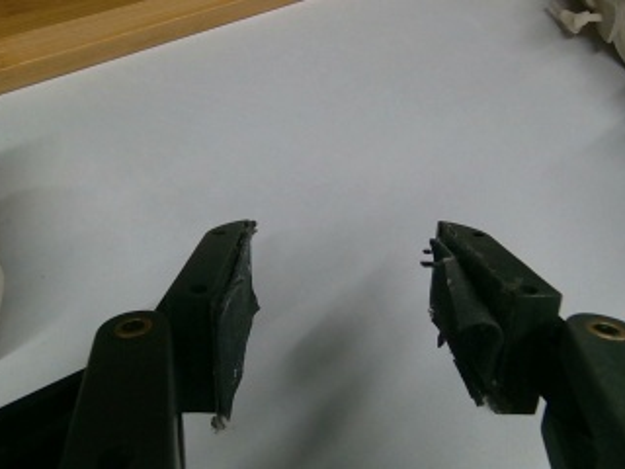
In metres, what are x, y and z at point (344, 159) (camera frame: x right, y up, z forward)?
(0.013, 0.030, 0.172)

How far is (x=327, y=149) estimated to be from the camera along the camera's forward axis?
0.173 metres

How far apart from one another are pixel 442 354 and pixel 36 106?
177mm

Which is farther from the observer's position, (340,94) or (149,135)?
(340,94)

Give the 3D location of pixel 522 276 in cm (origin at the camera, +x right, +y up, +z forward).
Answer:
(3.7, -0.7, 7.5)

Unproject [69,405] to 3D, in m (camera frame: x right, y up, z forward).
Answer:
(-0.036, -0.025, 0.062)

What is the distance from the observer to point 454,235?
0.305ft

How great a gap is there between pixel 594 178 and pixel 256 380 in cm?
16.6

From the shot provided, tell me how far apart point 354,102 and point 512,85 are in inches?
3.38

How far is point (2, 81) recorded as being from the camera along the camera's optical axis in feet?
0.536

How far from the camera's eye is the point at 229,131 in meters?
0.171

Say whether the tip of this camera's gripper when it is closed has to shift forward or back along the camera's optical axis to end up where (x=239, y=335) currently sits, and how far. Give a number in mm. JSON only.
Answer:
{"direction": "back", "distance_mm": 27}

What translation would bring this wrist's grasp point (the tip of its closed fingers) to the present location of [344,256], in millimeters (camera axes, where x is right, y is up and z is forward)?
(2, -6, 36)

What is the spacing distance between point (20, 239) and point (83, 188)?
0.026 m

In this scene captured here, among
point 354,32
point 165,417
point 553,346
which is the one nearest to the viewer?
point 165,417

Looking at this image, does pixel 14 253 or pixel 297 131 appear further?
pixel 297 131

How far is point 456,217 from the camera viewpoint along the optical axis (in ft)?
0.536

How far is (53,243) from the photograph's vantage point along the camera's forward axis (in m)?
0.136

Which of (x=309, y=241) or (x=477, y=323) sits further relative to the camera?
(x=309, y=241)

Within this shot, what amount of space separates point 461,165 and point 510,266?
0.109 meters

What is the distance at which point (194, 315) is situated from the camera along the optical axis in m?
0.070

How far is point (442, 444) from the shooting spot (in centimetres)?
12.0

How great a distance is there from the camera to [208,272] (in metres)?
0.078

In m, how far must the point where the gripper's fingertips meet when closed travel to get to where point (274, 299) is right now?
0.037

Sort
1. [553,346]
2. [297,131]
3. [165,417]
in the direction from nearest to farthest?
1. [165,417]
2. [553,346]
3. [297,131]

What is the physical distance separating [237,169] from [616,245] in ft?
0.495

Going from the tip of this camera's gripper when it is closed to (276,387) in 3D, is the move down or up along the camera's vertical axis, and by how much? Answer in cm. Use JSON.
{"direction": "down", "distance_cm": 4.2}
